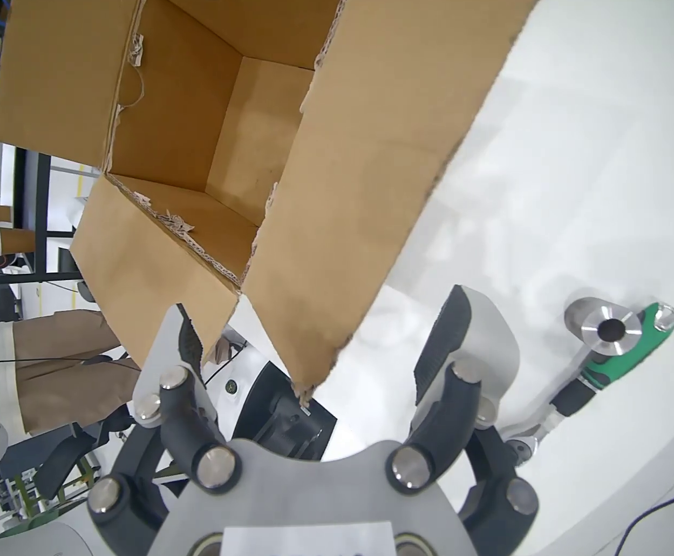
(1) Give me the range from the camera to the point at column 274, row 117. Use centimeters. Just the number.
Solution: 36.6
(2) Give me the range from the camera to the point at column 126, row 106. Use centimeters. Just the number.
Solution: 33.0
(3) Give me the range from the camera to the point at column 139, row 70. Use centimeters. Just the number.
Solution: 32.2
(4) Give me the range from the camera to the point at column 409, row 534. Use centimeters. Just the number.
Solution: 5.1
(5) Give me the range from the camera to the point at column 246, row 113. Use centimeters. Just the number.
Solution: 39.0
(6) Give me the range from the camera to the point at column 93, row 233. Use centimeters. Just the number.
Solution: 31.1
